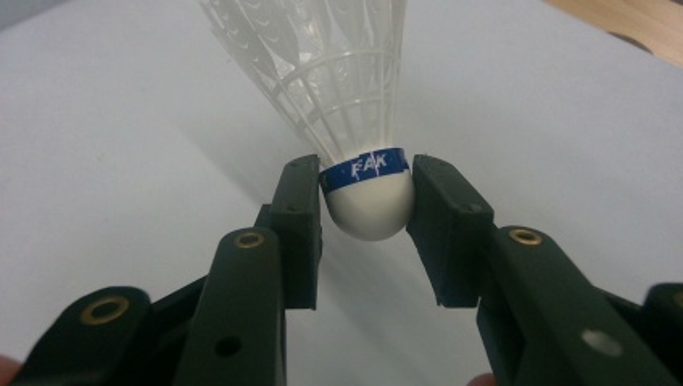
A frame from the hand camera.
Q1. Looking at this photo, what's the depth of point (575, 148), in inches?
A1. 6.7 inches

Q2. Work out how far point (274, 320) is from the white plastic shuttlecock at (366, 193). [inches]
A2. 2.0 inches

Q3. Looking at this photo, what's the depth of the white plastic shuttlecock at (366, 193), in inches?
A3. 3.8 inches

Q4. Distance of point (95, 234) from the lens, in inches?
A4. 5.8 inches

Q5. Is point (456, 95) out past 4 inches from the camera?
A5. yes

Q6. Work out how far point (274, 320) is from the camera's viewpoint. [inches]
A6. 2.1 inches

